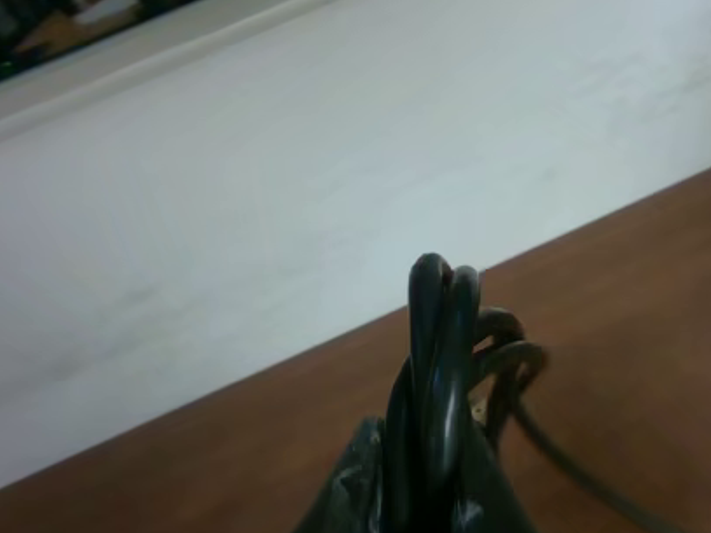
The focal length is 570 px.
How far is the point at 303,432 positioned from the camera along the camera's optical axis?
628 mm

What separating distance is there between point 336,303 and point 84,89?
33.0cm

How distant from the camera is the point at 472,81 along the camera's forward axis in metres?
0.54

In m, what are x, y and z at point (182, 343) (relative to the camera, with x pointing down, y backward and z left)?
(0.085, -0.663, 0.189)

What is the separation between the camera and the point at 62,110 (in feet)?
1.61

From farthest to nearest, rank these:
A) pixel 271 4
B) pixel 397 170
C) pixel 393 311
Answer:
pixel 393 311
pixel 397 170
pixel 271 4

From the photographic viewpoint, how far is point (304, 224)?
0.60 m

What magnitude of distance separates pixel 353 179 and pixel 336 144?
4.3 centimetres

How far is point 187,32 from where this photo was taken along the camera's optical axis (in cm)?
48.4

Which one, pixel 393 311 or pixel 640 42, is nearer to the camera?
pixel 640 42

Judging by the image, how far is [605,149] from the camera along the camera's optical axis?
61.8 cm

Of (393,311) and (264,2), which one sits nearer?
(264,2)

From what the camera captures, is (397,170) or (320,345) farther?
(320,345)

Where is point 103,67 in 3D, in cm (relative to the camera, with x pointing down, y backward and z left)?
(-16.4, -48.9, 20.5)

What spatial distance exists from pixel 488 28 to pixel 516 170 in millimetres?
163

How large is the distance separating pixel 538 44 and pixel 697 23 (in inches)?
7.30

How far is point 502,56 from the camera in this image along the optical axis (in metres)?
0.53

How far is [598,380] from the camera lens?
1.753 ft

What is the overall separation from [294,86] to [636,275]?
416 millimetres

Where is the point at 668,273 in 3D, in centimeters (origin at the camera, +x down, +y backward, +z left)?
(0.8, -58.5, -34.4)

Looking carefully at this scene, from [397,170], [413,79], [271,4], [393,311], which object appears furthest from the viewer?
[393,311]

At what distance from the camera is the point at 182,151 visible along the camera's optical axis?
528 millimetres

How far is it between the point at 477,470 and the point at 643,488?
468mm
